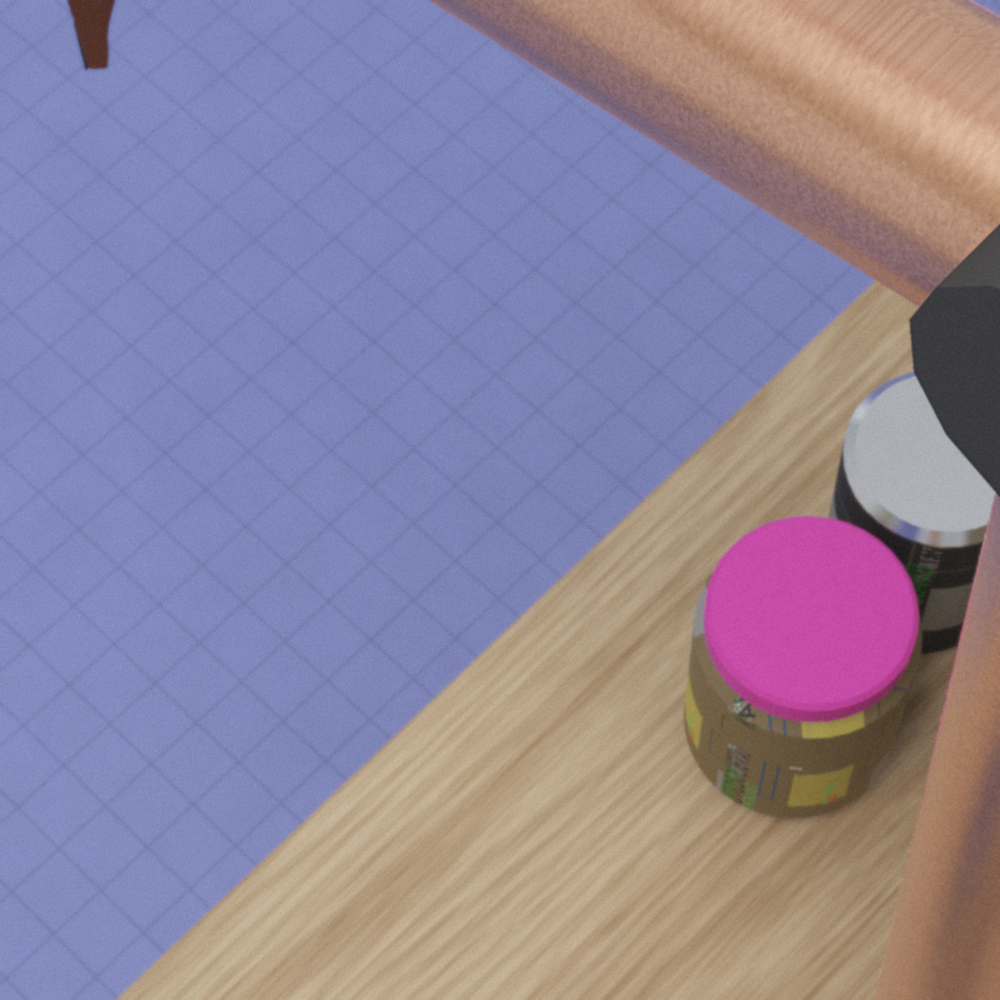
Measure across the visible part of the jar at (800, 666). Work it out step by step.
Physical size ≈ 8.1 cm
Endpoints: (690, 654), (912, 680)
Size in the image = sqrt((912 - 690)^2 + (680 - 654)^2) = 224 px
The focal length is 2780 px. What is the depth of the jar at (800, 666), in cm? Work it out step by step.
Distance = focal length * physical size / size in the image = 2780 * 8.1 / 224 = 100.5 cm
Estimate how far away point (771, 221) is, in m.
2.055
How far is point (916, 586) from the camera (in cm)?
105.0
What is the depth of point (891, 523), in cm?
101.9
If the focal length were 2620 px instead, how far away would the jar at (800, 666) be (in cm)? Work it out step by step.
Distance = focal length * physical size / size in the image = 2620 * 8.1 / 224 = 94.7 cm
